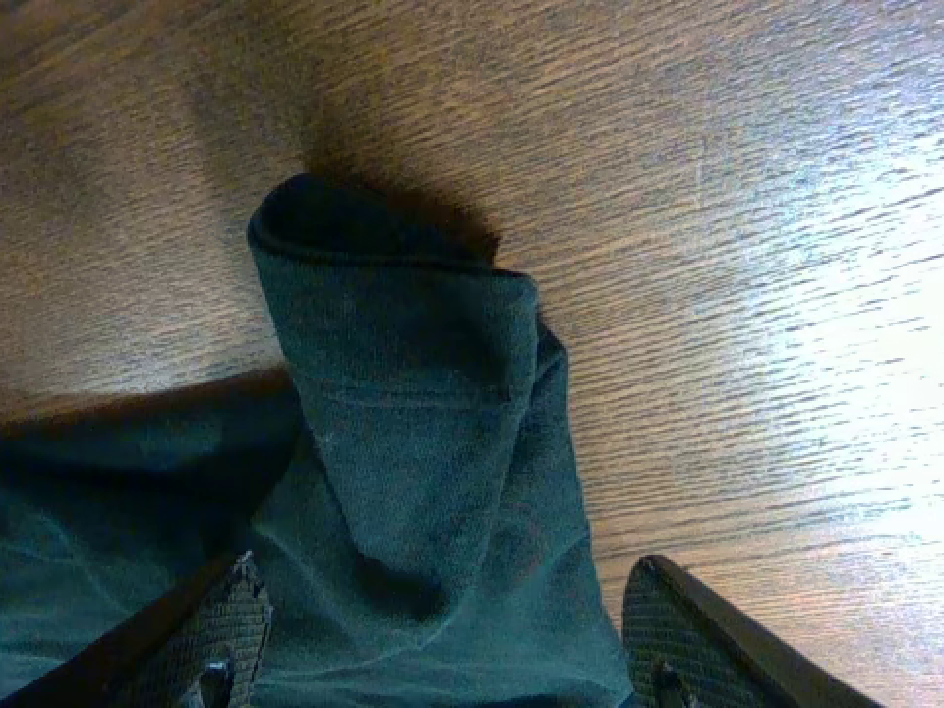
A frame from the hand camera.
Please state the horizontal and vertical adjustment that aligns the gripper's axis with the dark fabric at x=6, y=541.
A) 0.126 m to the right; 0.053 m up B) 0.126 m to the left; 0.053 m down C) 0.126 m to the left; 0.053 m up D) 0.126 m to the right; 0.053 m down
B)
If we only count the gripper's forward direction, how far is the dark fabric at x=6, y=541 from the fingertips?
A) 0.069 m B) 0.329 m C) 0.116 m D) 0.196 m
A)
